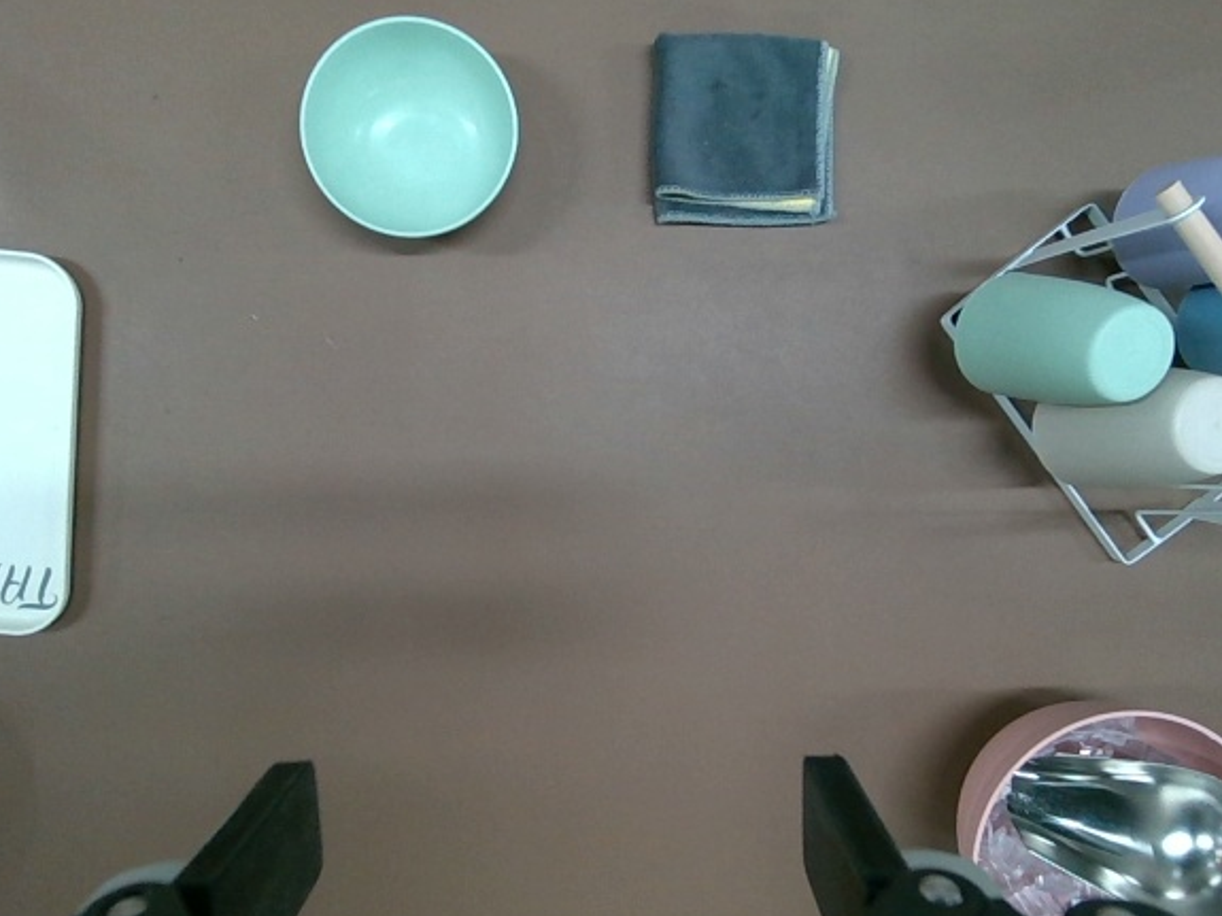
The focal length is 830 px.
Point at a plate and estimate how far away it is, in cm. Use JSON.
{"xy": [5, 307], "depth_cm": 56.0}
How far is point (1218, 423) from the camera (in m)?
0.43
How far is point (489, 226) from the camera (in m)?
0.57
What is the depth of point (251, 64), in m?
0.55
